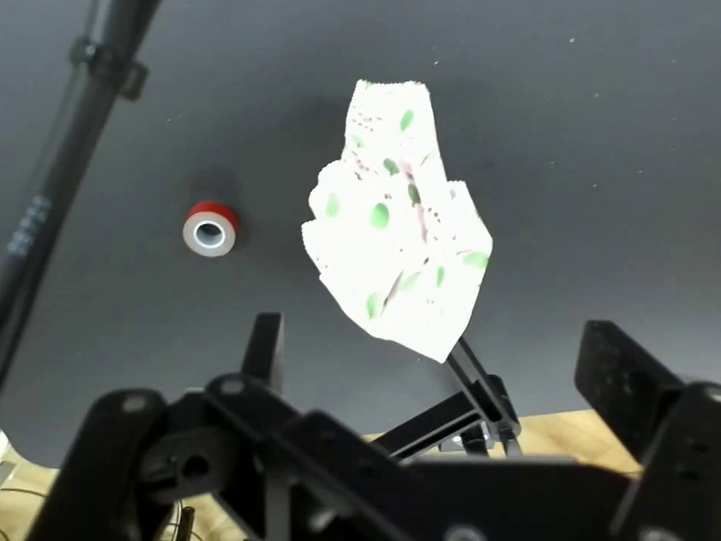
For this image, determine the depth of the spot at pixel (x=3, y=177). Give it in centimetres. 51.6 centimetres
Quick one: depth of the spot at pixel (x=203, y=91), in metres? 0.495 metres
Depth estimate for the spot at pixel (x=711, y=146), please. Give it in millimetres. 573 millimetres
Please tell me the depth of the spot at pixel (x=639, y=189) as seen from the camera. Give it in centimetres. 59.1 centimetres
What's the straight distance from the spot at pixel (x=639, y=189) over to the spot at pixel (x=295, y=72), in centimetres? 37.3 centimetres
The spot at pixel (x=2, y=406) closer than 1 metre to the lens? Yes
